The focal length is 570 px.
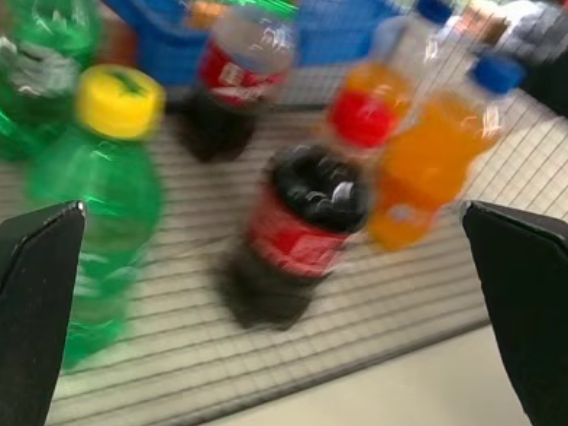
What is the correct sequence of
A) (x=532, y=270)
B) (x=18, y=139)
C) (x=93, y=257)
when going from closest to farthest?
1. (x=532, y=270)
2. (x=93, y=257)
3. (x=18, y=139)

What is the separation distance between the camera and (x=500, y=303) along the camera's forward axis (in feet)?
0.316

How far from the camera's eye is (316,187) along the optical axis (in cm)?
30.4

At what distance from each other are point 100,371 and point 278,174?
0.143m

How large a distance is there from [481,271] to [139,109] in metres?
0.147

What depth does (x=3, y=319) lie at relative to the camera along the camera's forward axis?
0.215ft

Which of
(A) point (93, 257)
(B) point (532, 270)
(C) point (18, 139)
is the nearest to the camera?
(B) point (532, 270)

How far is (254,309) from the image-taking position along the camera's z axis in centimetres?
36.8

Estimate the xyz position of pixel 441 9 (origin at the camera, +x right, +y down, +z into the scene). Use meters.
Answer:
(0.106, -0.139, 0.395)

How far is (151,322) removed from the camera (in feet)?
1.101

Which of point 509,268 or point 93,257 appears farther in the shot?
point 93,257

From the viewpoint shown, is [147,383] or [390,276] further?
[390,276]

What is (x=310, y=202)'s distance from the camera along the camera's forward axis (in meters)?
0.300

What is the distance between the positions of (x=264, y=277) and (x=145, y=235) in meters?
0.115

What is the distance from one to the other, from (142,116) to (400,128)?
25.4cm

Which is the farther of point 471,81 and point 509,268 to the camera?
point 471,81

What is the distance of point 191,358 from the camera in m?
0.327

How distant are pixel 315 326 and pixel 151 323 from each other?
107mm

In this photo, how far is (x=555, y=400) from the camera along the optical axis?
0.267ft

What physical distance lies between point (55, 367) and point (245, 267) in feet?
0.893

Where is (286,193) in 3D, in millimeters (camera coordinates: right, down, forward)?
(1, -10, 303)

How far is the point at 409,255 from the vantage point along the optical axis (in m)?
0.461

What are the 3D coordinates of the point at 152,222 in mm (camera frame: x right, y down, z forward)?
(-58, 4, 249)
